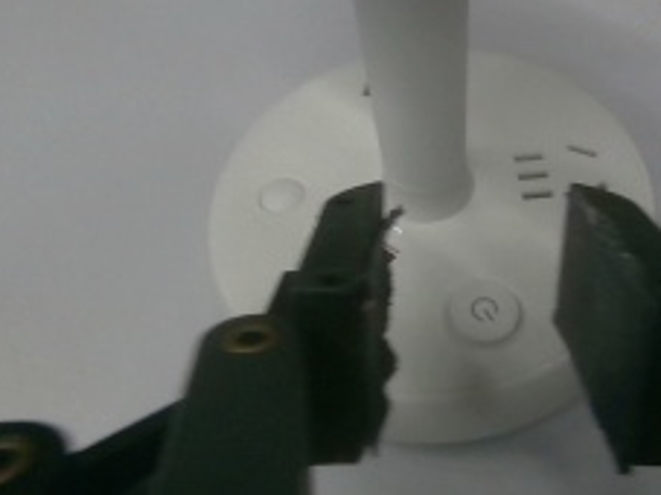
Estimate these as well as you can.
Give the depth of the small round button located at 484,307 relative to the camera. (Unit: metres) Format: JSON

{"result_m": 0.14}

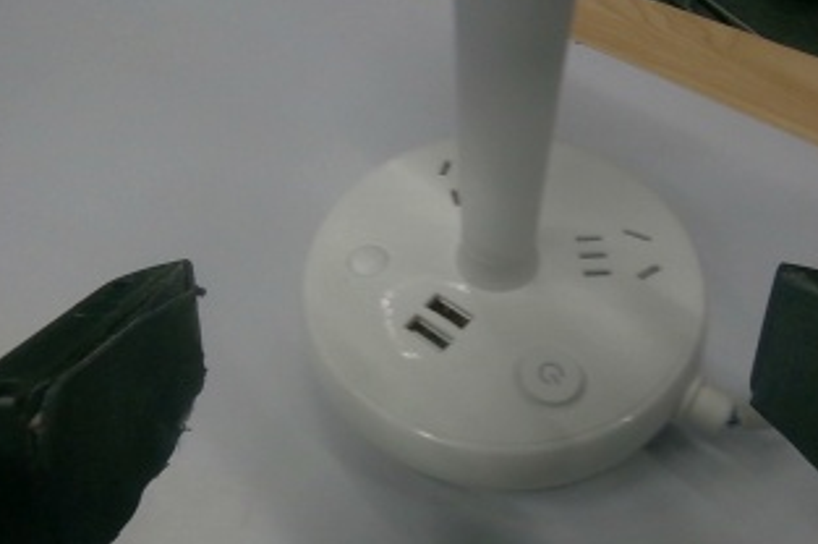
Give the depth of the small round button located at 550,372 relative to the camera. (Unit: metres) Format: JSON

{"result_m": 0.14}

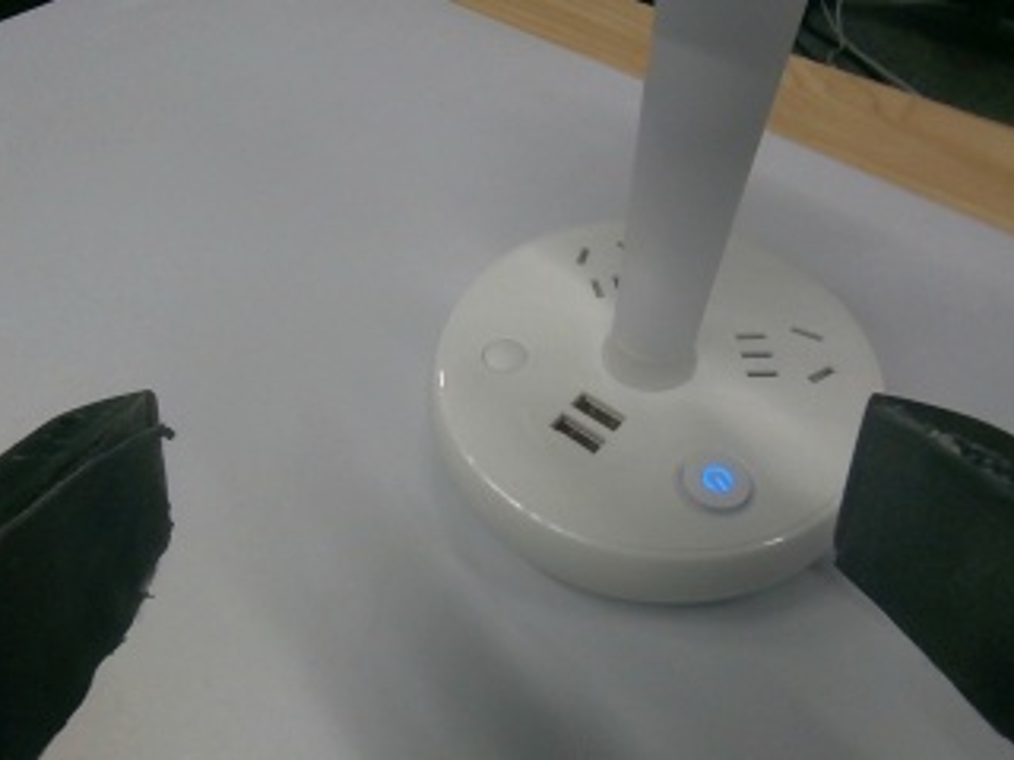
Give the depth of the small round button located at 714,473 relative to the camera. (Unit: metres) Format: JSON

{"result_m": 0.16}

